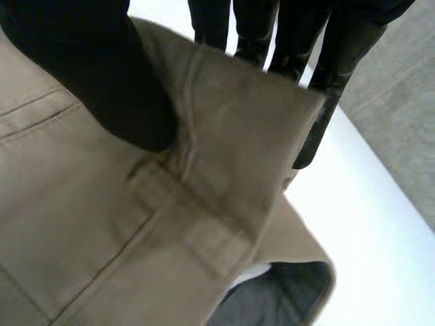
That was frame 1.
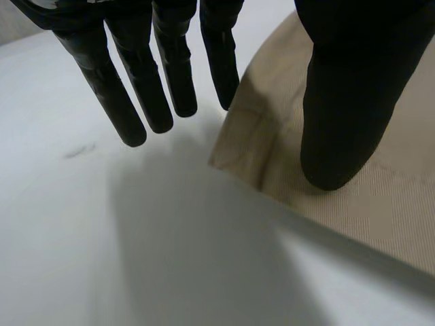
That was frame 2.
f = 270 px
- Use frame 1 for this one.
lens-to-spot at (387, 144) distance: 56 cm
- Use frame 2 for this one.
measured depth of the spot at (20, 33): 61 cm
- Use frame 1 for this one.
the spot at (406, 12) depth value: 53 cm
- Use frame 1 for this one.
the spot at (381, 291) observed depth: 35 cm
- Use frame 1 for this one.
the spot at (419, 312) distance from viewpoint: 36 cm
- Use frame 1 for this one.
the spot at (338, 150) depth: 49 cm
